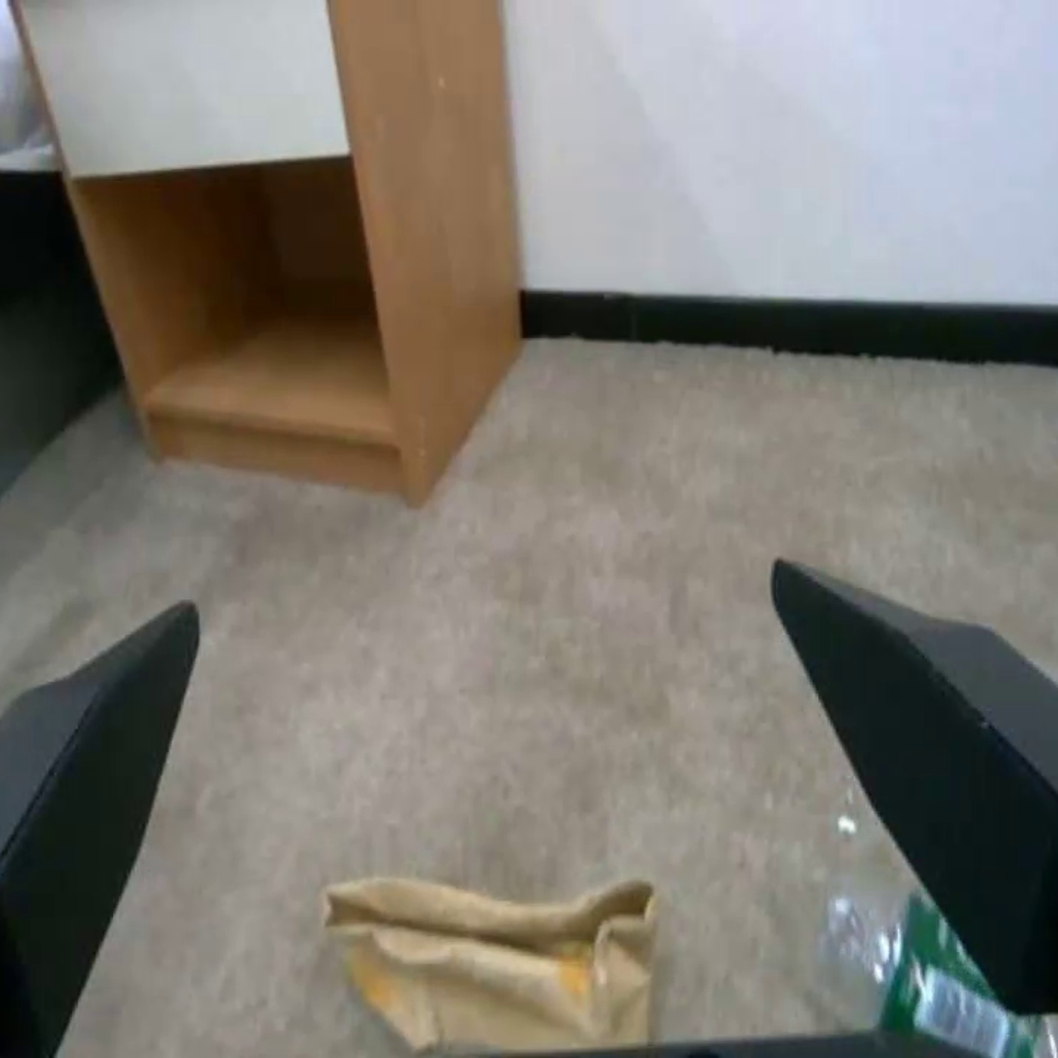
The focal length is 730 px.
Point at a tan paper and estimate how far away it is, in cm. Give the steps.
Position in the image: (498, 961)
Opposite edges: (343, 964), (653, 968)
Span in the image = sqrt((653 - 343)^2 + (968 - 964)^2) = 310 px
Physical span ≈ 17.7 cm
Depth = focal length * physical span / span in the image = 730 * 17.7 / 310 = 41.7 cm
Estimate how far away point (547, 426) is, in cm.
83.8
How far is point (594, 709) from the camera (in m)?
0.556
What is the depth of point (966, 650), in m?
0.093
